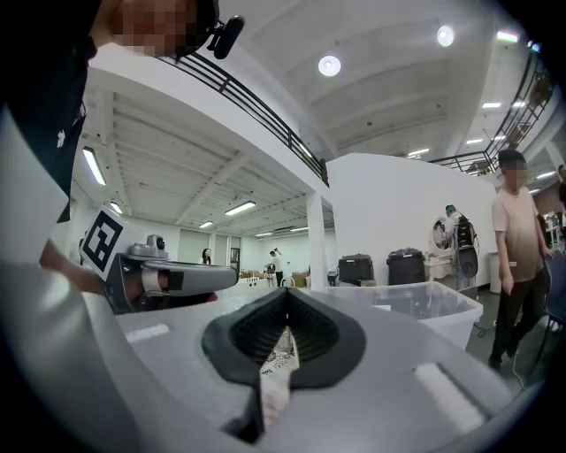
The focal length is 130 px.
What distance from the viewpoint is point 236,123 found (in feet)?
4.150

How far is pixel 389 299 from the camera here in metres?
0.521

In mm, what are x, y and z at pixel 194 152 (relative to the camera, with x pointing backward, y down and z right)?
(-1600, -1037, -1366)

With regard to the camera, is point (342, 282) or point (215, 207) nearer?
point (342, 282)

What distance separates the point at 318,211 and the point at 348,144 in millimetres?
5360

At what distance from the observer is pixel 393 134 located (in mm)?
4498

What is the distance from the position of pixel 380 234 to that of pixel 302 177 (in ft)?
6.562

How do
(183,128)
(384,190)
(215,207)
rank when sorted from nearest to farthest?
(183,128) < (384,190) < (215,207)

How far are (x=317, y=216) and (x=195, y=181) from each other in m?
2.514

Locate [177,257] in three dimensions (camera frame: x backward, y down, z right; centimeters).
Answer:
(-435.4, 135.7, -436.0)

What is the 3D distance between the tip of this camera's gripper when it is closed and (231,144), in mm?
1770

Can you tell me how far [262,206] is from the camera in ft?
12.719

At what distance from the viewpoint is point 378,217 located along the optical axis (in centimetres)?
254.2

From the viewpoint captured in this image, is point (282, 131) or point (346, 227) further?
point (346, 227)

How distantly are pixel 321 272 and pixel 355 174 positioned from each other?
250.9 cm

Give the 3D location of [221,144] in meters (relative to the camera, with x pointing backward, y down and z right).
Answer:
(-1.568, -1.073, -0.894)

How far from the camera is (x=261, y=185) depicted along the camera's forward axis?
108.17 inches

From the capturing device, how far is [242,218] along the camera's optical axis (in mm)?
4652

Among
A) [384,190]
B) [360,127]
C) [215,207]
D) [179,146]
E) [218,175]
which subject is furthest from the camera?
[360,127]

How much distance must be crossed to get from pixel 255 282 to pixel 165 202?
12.240 feet

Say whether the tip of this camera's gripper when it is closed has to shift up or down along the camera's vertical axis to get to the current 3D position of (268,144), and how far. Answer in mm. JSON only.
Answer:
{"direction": "up", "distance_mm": 1113}

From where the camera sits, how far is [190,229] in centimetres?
488.3

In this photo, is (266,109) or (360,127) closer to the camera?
(266,109)

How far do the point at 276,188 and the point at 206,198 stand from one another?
73.21 inches

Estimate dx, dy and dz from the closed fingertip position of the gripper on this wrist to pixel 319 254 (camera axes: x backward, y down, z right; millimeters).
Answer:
(-2143, 494, 579)

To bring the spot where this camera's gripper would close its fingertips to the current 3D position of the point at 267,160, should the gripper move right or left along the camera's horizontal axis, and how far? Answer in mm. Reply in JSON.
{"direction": "left", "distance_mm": 258}

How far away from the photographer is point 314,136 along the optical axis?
4.141 metres
